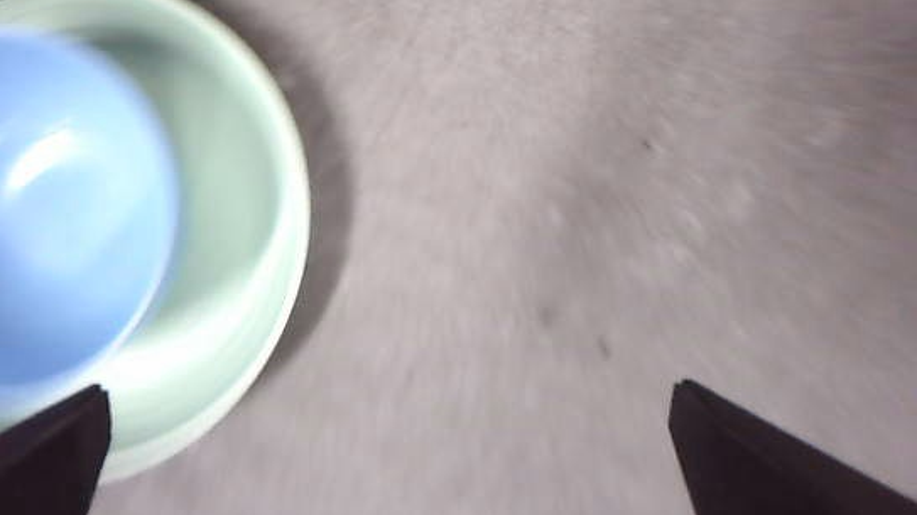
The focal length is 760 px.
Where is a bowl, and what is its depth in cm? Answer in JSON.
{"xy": [10, 179], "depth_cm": 31.7}
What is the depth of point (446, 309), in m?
0.302
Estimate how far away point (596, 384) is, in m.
0.294
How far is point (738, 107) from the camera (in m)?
0.295
